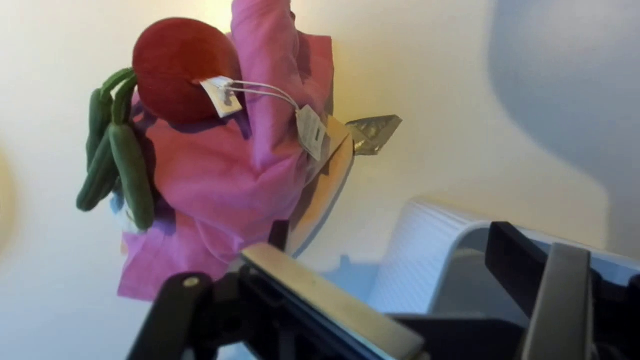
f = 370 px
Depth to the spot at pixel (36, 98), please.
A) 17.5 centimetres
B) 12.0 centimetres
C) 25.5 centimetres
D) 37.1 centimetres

D)

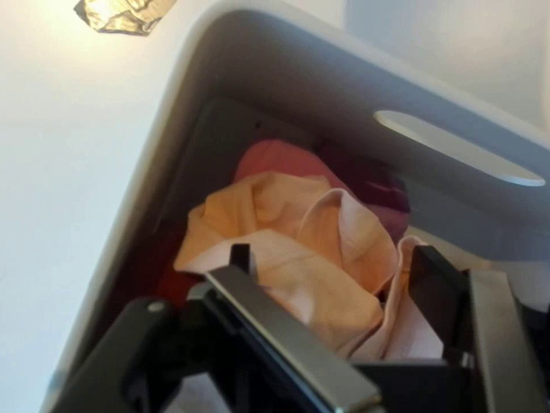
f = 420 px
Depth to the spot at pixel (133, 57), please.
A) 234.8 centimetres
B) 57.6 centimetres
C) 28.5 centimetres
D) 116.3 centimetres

C)

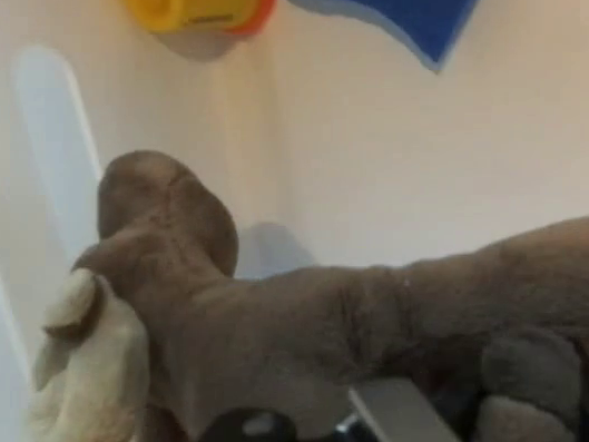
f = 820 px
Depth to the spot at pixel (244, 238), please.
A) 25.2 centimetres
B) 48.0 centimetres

B)

